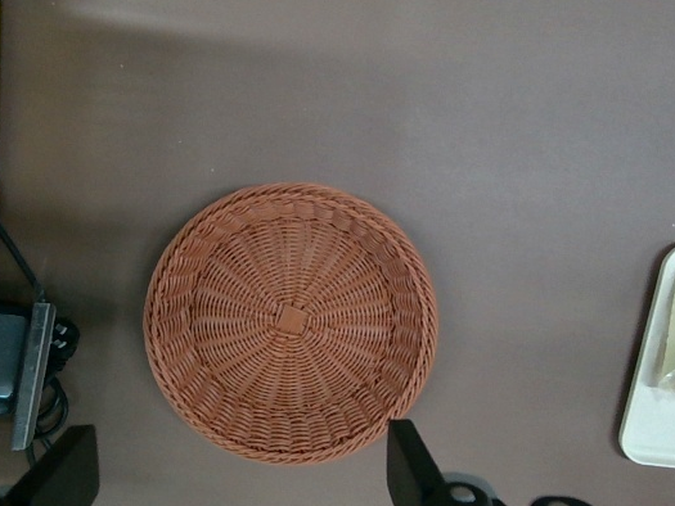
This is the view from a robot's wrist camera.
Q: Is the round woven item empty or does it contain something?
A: It is empty
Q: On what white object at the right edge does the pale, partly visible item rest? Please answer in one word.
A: Tray
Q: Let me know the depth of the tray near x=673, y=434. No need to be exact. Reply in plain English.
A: It's 60 centimeters away.
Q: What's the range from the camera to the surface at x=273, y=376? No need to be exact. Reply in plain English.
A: About 55 centimeters.
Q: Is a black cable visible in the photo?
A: Yes, it is
